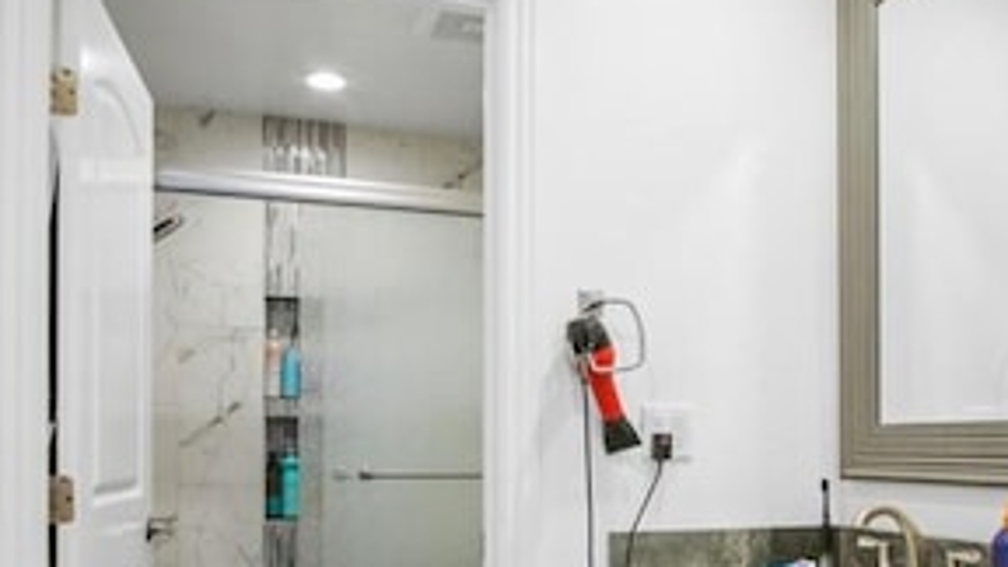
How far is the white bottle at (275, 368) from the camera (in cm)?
378.8
